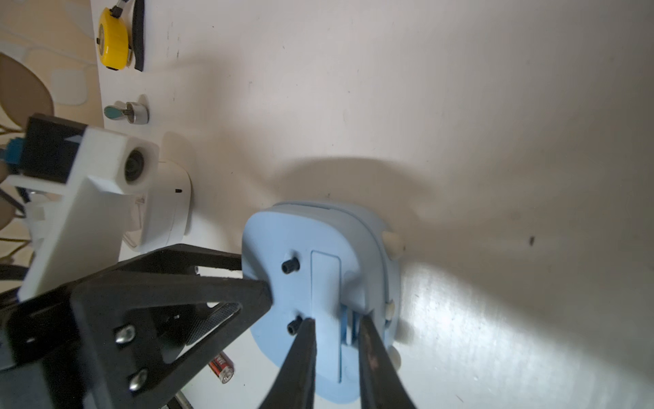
Query: Give the along-axis distance from the fingertip plane to the battery. Give it in cm. Reply in plain English.
Result: 8.0 cm more.
Query: Identify whether the battery is left or right of the gripper in the image. Reply in plain English.
Result: From what I can see, left.
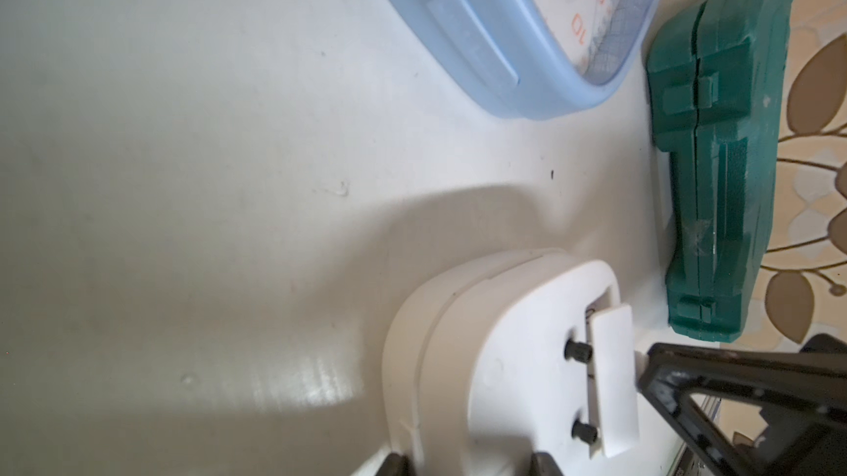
Query: Give the along-axis distance from the fingertip plane to the green case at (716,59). Give it in cm. Reply in plain English.
Result: 16.3 cm more.
Query: Identify whether the green case is left or right of the gripper in the image. Reply in plain English.
Result: From what I can see, right.
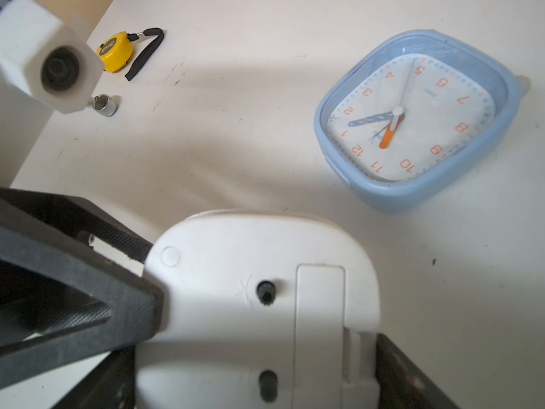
Query: Give the along-axis distance from the fingertip plane to the blue clock. Give it in cm. Reply in plain English.
Result: 9.5 cm more.
Query: Identify whether the blue clock is left or right of the gripper in the image. Reply in plain English.
Result: From what I can see, right.
